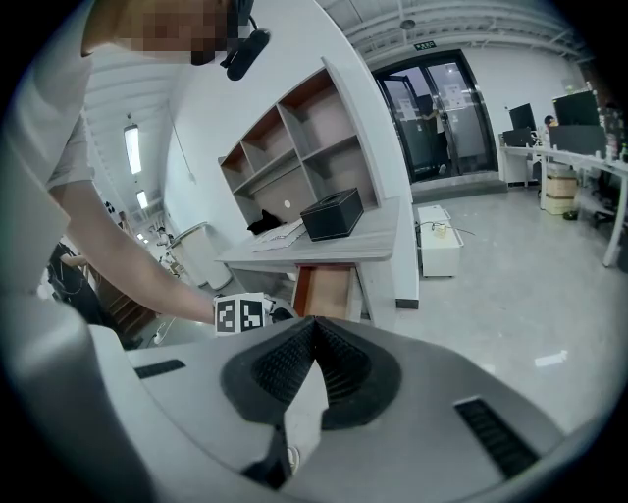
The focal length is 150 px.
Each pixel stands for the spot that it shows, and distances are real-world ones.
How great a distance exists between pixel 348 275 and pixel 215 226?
6.249 ft

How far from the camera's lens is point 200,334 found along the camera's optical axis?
3.794 feet

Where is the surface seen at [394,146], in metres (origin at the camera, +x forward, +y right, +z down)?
(0.491, 0.314, -0.392)

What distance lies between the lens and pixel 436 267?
906mm

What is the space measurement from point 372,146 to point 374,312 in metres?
0.634

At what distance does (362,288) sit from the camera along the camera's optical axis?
0.381 metres

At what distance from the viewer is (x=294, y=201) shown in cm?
87.9

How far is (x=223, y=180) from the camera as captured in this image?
1.130 meters

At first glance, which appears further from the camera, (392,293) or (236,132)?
(236,132)

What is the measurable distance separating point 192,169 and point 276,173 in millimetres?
1386

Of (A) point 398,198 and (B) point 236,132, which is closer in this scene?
(A) point 398,198

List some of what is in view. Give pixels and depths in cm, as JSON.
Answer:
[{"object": "drawer", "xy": [329, 290], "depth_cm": 45.3}, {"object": "black box", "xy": [332, 212], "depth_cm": 37.8}]

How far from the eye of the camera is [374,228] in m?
0.381

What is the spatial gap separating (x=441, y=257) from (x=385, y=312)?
0.675 metres

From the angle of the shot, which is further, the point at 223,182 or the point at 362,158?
the point at 223,182

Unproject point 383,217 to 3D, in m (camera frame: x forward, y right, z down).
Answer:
(0.428, 0.203, -0.082)

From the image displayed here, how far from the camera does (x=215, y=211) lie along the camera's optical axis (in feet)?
4.885

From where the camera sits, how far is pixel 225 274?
5.369ft
